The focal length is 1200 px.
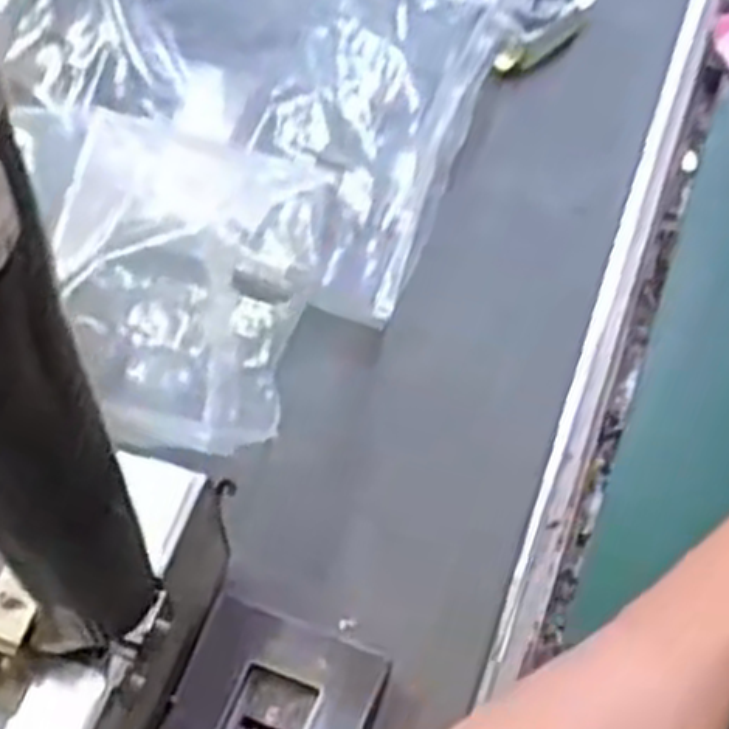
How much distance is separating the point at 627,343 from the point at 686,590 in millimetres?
239

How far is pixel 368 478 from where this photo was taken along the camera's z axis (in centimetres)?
48.8

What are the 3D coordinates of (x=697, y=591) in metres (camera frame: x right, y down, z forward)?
(0.096, 0.066, 0.341)

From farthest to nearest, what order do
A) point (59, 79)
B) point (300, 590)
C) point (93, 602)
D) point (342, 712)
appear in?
point (59, 79) → point (300, 590) → point (342, 712) → point (93, 602)

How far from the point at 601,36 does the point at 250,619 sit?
345mm

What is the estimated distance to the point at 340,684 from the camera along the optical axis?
411mm

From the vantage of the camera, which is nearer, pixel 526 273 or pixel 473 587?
pixel 473 587

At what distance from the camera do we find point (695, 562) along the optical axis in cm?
35.4

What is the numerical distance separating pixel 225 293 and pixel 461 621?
0.166 meters

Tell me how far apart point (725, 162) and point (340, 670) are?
34.1cm

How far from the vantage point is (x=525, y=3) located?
581 mm

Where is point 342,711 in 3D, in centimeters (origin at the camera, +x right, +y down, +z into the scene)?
(-0.8, 12.1, 40.6)

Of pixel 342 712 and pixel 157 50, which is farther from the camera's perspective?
pixel 157 50

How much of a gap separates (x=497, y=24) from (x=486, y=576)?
25.5 cm

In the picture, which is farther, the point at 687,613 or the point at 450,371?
the point at 450,371

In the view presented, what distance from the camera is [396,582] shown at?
48.0cm

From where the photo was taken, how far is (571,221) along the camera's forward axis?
545 millimetres

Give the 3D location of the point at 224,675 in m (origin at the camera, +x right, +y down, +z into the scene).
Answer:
(-0.050, 0.109, 0.410)

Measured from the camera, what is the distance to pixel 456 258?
20.68 inches

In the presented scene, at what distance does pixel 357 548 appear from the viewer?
481 millimetres

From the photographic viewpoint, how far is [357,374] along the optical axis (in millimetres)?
501

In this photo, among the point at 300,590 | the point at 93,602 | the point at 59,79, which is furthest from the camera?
the point at 59,79

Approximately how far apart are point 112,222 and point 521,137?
18.9 centimetres
